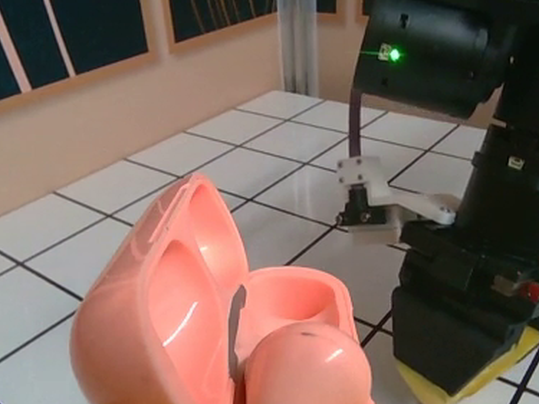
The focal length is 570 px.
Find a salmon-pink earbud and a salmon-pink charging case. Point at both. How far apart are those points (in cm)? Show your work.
Salmon-pink earbud: pixel (306, 373), depth ≈ 6.9 cm
Salmon-pink charging case: pixel (150, 329), depth ≈ 5.9 cm
Difference in the image plane ≈ 1.8 cm
Depth difference = 6.9 - 5.9 = 1.0 cm
Straight-line distance = √(difference in the image plane² + depth difference²) = √(1.8² + 1.0²) = 2.1 cm
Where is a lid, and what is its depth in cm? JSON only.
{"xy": [153, 365], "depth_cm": 5.8}
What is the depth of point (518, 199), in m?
0.257
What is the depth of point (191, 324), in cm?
7.4
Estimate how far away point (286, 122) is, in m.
0.755
